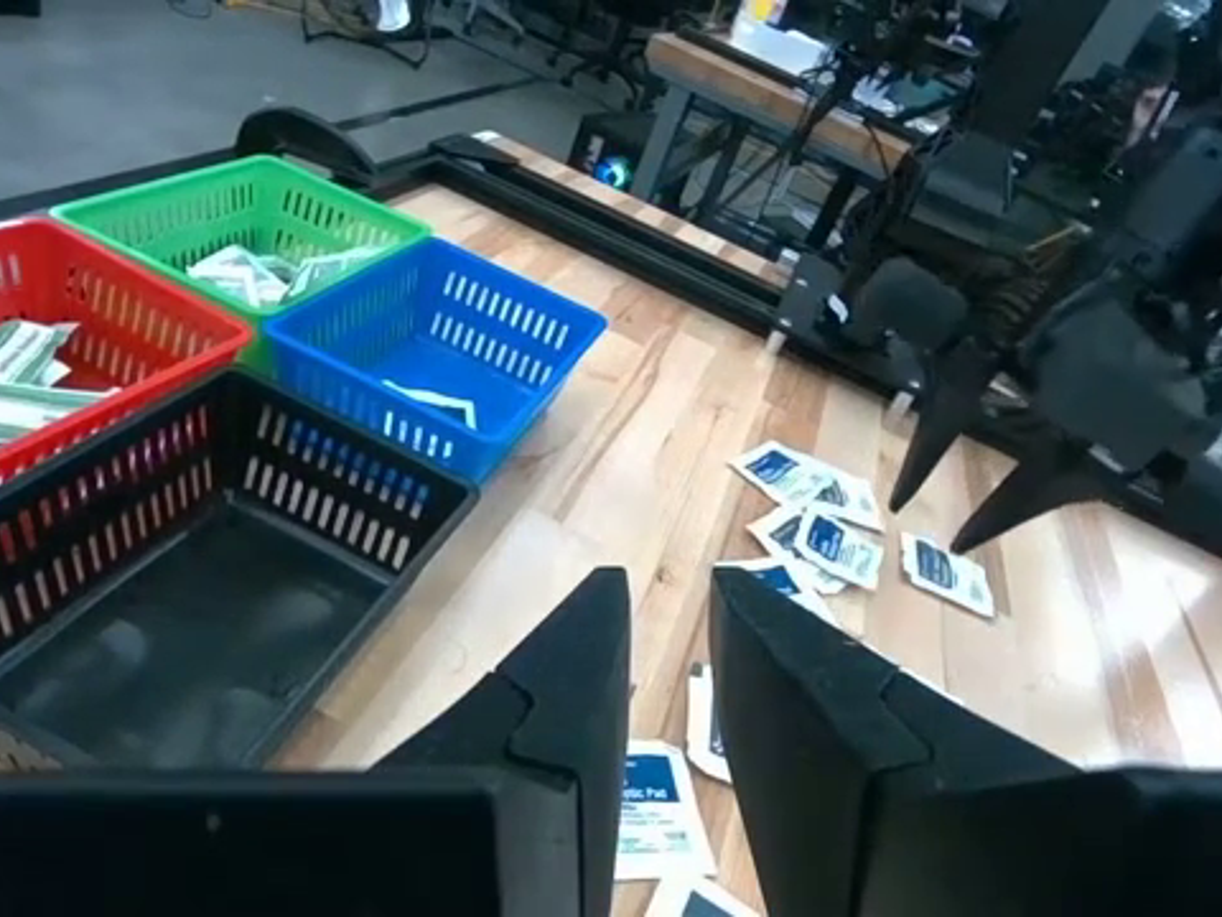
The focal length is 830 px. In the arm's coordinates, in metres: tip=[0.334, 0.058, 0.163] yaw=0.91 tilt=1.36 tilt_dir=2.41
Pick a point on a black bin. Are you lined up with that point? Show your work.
Black bin: at (120, 620)
Going straight down, the gripper lands: below the image
Gap right in the image ~ -0.129 m
Gap up in the image ~ 0.119 m
Image right, in the arm's axes = (cos(yaw), sin(yaw)) = (cos(0.91), sin(0.91)) = (0.614, 0.790)
Image up, in the arm's axes = (-sin(yaw), cos(yaw)) = (-0.790, 0.614)
Move = gap right * image right + gap up * image up = -0.129 * (0.614, 0.790) + 0.119 * (-0.790, 0.614) = (-0.173, -0.029) m
Target = tip + move = (0.334, 0.058) + (-0.173, -0.029) = (0.161, 0.029) m
Length of the move = sqrt((-0.173)**2 + (-0.029)**2) = 0.175 m
Lined up (within 0.02 m)? 0.175 >= 0.02, so no
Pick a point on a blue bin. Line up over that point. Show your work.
Blue bin: at (436, 322)
Going straight down, the gripper lands: below the image
Gap right in the image ~ -0.067 m
Gap up in the image ~ 0.358 m
Image right, in the arm's axes = (cos(yaw), sin(yaw)) = (cos(0.91), sin(0.91)) = (0.614, 0.790)
Image up, in the arm's axes = (-sin(yaw), cos(yaw)) = (-0.790, 0.614)
Move = gap right * image right + gap up * image up = -0.067 * (0.614, 0.790) + 0.358 * (-0.790, 0.614) = (-0.324, 0.167) m
Target = tip + move = (0.334, 0.058) + (-0.324, 0.167) = (0.010, 0.225) m
Length of the move = sqrt((-0.324)**2 + 0.167**2) = 0.365 m
Lined up before moving (within 0.02 m)? 0.365 >= 0.02, so no
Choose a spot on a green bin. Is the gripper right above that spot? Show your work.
Green bin: at (255, 205)
Going straight down, the gripper lands: below the image
Gap right in the image ~ -0.183 m
Gap up in the image ~ 0.393 m
Image right, in the arm's axes = (cos(yaw), sin(yaw)) = (cos(0.91), sin(0.91)) = (0.614, 0.790)
Image up, in the arm's axes = (-sin(yaw), cos(yaw)) = (-0.790, 0.614)
Move = gap right * image right + gap up * image up = -0.183 * (0.614, 0.790) + 0.393 * (-0.790, 0.614) = (-0.423, 0.097) m
Target = tip + move = (0.334, 0.058) + (-0.423, 0.097) = (-0.089, 0.155) m
Length of the move = sqrt((-0.423)**2 + 0.097**2) = 0.434 m
Lined up (within 0.02 m)? 0.434 >= 0.02, so no
